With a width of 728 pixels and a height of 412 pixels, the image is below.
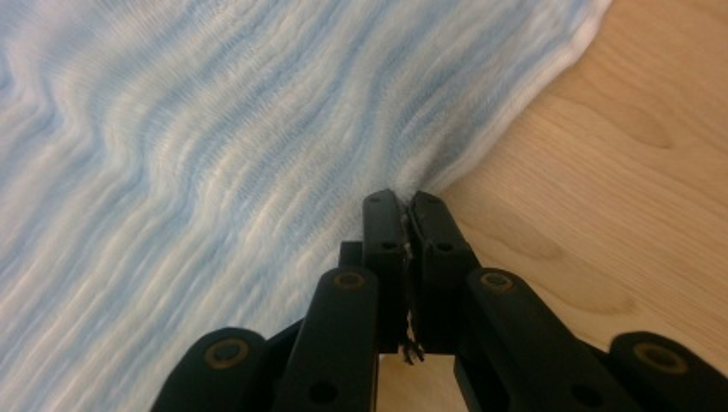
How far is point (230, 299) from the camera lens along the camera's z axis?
0.395 feet

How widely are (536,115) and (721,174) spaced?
7.4cm

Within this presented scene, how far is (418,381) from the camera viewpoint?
136 mm

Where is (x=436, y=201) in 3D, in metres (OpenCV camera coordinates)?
(0.020, -0.001, 0.100)

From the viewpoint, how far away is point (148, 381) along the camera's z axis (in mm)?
134

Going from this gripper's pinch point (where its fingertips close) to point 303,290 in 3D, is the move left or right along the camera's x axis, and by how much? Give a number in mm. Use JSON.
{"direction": "left", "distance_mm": 28}

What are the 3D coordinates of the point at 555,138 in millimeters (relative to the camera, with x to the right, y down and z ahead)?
(72, -25, 139)

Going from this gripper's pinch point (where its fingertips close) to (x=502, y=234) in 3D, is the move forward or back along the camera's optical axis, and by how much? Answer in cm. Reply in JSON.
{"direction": "forward", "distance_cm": 2.5}

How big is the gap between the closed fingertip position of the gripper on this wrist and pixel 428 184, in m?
0.020

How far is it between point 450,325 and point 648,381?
1.38 inches

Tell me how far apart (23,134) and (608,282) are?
0.727 feet

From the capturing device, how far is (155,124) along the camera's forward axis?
128 mm

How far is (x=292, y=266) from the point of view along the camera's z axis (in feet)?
0.396

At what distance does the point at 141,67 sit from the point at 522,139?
0.469ft

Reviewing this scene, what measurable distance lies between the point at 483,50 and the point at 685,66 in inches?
3.34

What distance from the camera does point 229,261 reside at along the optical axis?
0.398 ft

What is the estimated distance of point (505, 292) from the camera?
6.8 cm

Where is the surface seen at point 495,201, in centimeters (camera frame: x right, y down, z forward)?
(4.9, -0.1, 13.8)

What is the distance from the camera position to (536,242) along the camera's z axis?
13.8 centimetres

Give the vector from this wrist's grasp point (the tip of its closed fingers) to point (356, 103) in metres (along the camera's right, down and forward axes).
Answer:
(-0.011, -0.040, 0.009)

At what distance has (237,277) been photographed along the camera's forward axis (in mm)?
121

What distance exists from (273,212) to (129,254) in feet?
0.179
